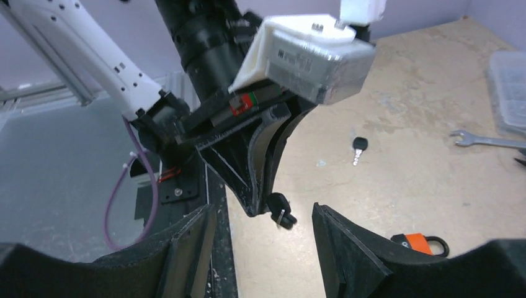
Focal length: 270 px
Advance the TCP 40 cm along its approach direction: would it remain short of the key at column 360, row 143? Answer: no
Does the orange-and-black padlock appear on the left or right relative to the tool tip? Answer: right
am i left of the key at column 360, row 143 Answer: yes
So how far away from us is the orange-and-black padlock in this picture? Answer: roughly 37.1 cm
